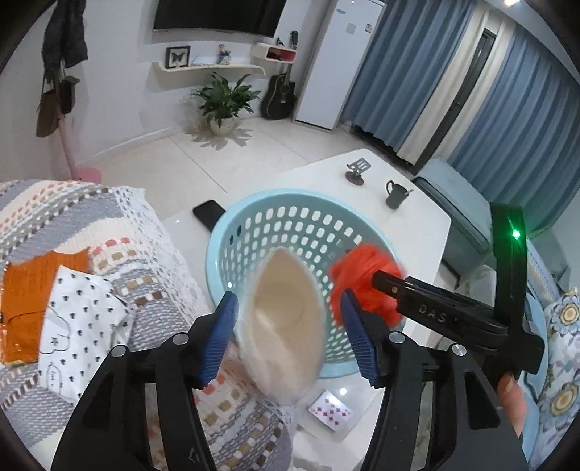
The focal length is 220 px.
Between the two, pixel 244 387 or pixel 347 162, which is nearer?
pixel 244 387

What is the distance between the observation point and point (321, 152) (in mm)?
1893

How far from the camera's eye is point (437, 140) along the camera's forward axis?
5.947 ft

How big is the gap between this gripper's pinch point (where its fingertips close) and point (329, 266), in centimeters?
30.2

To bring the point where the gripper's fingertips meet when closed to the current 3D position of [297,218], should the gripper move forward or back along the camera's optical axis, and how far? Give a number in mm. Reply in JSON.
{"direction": "forward", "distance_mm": 235}

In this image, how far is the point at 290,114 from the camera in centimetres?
224.7

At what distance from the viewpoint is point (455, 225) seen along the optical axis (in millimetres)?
1159

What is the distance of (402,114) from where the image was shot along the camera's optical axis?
1903 millimetres

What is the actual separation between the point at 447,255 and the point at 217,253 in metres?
1.625

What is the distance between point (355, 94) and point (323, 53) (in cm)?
67.9

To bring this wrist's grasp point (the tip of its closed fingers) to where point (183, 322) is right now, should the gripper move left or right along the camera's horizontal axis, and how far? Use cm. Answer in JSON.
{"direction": "left", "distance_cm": 6.5}

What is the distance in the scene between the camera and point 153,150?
1320mm

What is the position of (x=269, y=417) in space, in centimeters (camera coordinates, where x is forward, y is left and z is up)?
(10.2, 1.2, -10.6)

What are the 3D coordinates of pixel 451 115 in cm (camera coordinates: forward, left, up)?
(157.4, -165.7, 127.8)

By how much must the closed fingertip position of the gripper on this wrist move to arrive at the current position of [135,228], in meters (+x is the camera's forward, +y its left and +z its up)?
(0.015, 0.122, 0.044)

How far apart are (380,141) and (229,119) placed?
69.64 inches

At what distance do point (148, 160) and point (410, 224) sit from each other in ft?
5.234

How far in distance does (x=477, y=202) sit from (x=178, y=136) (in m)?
2.464

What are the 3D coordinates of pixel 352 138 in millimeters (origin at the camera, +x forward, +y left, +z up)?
(2391, -739, 1205)

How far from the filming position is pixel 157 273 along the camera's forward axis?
0.133m

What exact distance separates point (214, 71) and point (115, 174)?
1089 millimetres

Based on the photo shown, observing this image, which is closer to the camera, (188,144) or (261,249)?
(261,249)

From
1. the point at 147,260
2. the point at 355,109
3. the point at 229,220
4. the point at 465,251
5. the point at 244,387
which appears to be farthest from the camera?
the point at 355,109

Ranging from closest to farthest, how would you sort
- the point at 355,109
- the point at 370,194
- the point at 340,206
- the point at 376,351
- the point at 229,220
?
the point at 376,351 → the point at 229,220 → the point at 340,206 → the point at 370,194 → the point at 355,109

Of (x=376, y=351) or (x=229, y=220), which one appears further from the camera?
(x=229, y=220)

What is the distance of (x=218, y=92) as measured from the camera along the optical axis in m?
1.302

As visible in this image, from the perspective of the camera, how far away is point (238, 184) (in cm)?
131.4
